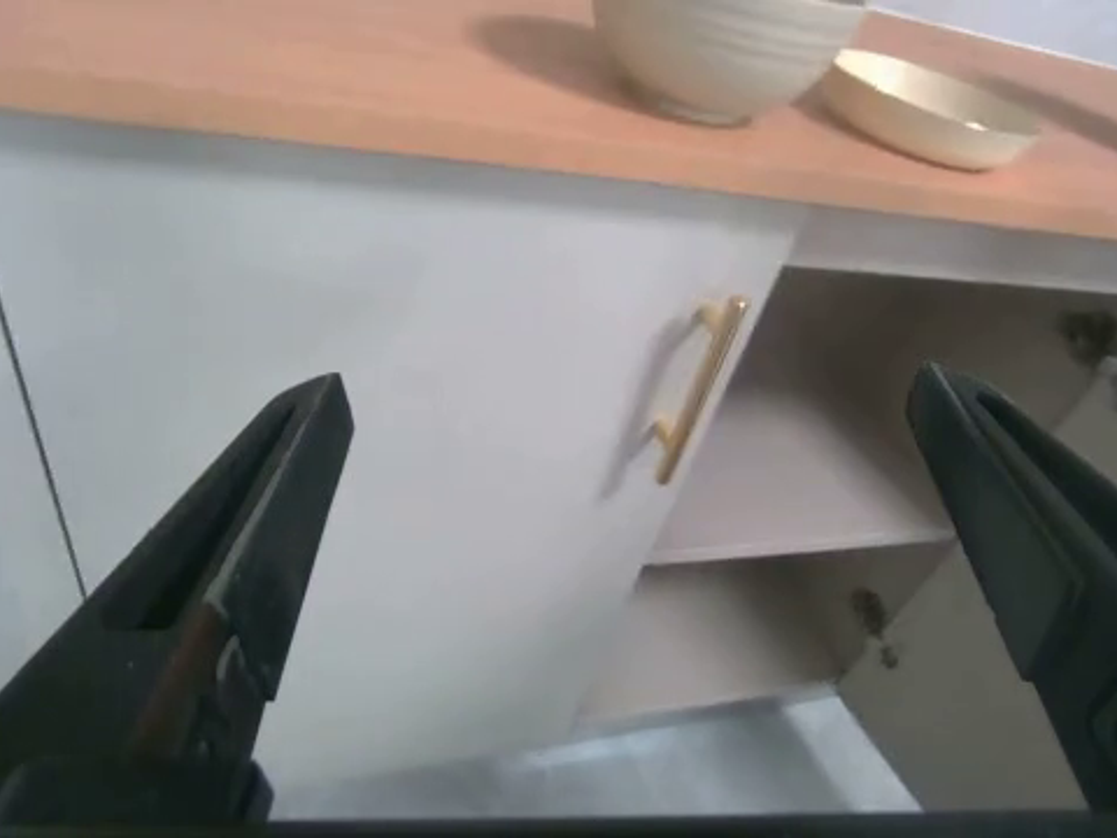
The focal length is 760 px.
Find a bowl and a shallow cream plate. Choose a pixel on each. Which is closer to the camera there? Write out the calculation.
Bowl: at (722, 59), depth ~ 31.7 cm
Shallow cream plate: at (913, 119), depth ~ 38.6 cm
Compare the depths: 31.7 < 38.6
Answer: bowl
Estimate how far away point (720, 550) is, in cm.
61.9
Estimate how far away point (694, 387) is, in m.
0.420
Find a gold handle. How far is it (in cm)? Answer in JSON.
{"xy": [722, 317], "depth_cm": 39.2}
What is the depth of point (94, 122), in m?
0.259
